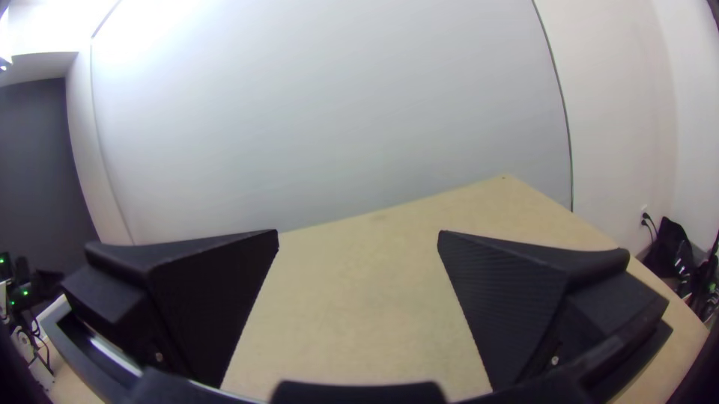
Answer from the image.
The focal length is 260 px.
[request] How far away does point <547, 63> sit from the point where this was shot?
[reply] 54.6 cm
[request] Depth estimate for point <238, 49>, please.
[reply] 62.4 cm
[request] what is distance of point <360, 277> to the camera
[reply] 34.0 cm
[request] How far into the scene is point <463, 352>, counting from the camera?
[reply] 17.0 cm
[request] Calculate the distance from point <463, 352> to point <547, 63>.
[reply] 75.0 cm
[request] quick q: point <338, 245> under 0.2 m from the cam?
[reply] no
